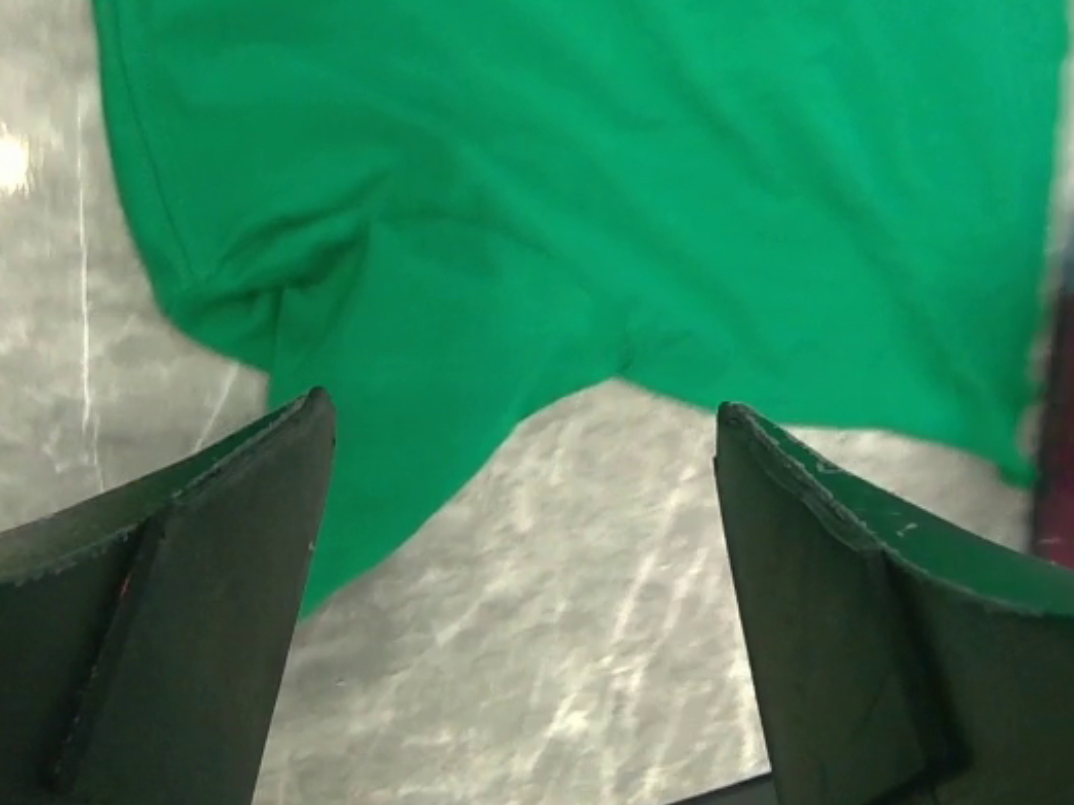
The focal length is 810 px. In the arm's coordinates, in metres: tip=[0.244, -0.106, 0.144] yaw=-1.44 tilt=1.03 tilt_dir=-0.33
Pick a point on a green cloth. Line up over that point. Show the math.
Green cloth: at (500, 118)
Where the gripper would land: (294, 371)
Gap right in the picture ≈ 0.079 m
Gap up in the picture ≈ 0.094 m
Picture right, in the arm's axes = (cos(yaw), sin(yaw)) = (cos(-1.44), sin(-1.44)) = (0.130, -0.991)
Picture up, in the arm's axes = (-sin(yaw), cos(yaw)) = (0.991, 0.130)
Move = gap right × picture right + gap up × picture up = 0.079 × (0.130, -0.991) + 0.094 × (0.991, 0.130) = (0.103, -0.066) m
Target = tip + move = (0.244, -0.106) + (0.103, -0.066) = (0.347, -0.172) m
Length of the move = √(0.103² + (-0.066)²) = 0.122 m
Already lined up (within 0.02 m)? 0.122 ≥ 0.02, so no
